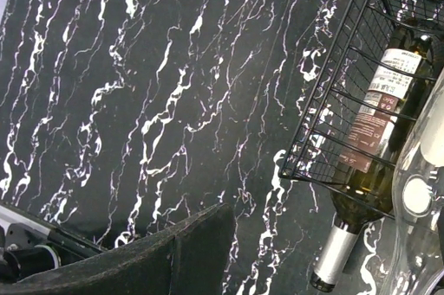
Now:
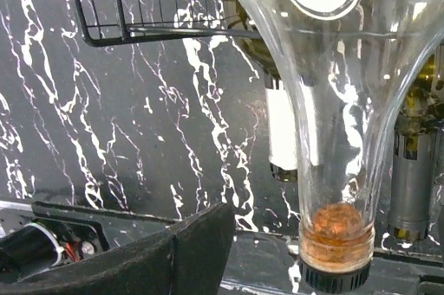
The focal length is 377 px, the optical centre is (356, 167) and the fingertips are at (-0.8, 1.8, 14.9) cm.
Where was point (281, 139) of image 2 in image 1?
[328, 259]
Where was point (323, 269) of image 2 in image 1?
out of view
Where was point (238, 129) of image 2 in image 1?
[283, 239]
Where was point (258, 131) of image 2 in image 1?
[298, 247]
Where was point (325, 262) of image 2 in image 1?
out of view
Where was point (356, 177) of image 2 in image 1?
out of view
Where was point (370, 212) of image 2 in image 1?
out of view
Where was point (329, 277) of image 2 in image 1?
out of view
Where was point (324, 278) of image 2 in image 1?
out of view
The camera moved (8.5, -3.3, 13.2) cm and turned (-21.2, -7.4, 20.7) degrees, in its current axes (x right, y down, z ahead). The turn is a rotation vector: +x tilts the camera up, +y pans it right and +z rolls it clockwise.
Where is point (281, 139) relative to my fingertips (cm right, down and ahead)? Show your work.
In image 1: (328, 259)
Lens distortion: small
Corrected for the turn = (328, 259) rotated by (21.2, 7.4, -20.7) degrees = (385, 115)
Parallax in x = 385 − 281 = 104 px
Pixels from centre = 385 − 356 = 29 px
Depth = (focal length × move right − pixels from centre × move ahead) ÷ parallax = (377 × 8.5 − 29 × 13.2) ÷ 104 = (3204.5 − 382.8) ÷ 104 = 2821.7 ÷ 104 = 27.1 cm
Right of the camera = (x − centre x) × depth ÷ focal length = (281 − 356) × 27.1 ÷ 377 = -5.4 cm
Down from the camera = (y − centre y) × depth ÷ focal length = (139 − 167) × 27.1 ÷ 377 = -2.0 cm
From the fingertips = (right, down, depth) − fingertips = (-5.4, -2.0, 27.1) − (-0.8, 1.8, 14.9) = (-4.6, -3.8, 12.2) cm
Between the fingers? no
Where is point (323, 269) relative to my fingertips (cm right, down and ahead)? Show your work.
In image 1: out of view, so can't triangulate
Depth ≈ 13.7 cm
Right of the camera = (x − centre x) × depth ÷ focal length = (323 − 356) × 13.7 ÷ 377 = -1.2 cm
Down from the camera = (y − centre y) × depth ÷ focal length = (269 − 167) × 13.7 ÷ 377 = 3.7 cm
From the fingertips = (right, down, depth) − fingertips = (-1.2, 3.7, 13.7) − (-0.8, 1.8, 14.9) = (-0.4, 1.9, -1.2) cm
Between the fingers? yes
